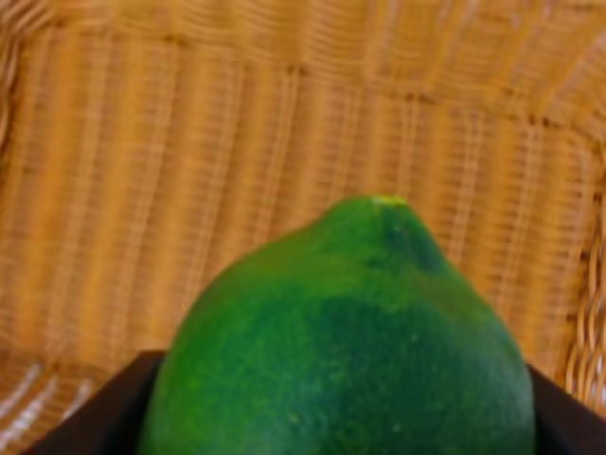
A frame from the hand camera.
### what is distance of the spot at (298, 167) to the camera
24.1 cm

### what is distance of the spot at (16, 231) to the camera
23.0 cm

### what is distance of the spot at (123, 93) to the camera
23.5 cm

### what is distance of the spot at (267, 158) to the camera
24.1 cm

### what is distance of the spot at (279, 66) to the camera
23.7 cm

